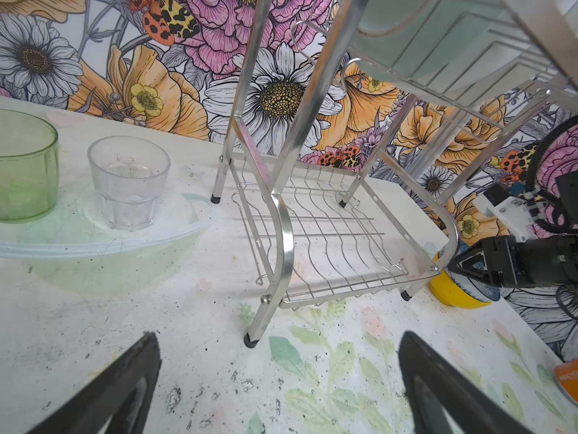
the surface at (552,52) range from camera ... 0.145 m
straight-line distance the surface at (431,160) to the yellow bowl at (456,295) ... 0.530 m
